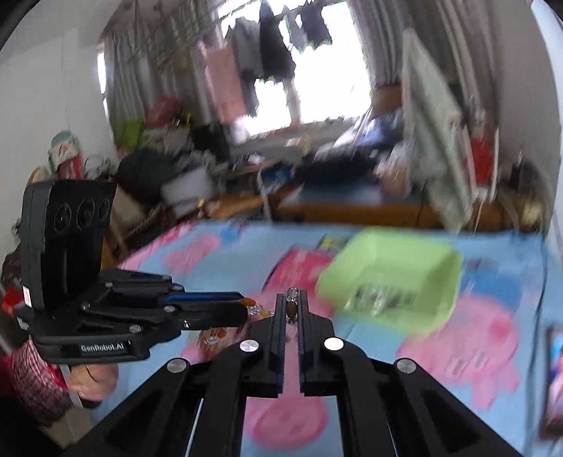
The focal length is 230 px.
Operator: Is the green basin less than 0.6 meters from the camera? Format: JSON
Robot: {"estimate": true}
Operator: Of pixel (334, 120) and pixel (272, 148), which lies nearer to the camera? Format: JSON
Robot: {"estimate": "pixel (334, 120)"}
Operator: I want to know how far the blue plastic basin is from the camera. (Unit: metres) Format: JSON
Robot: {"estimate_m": null}
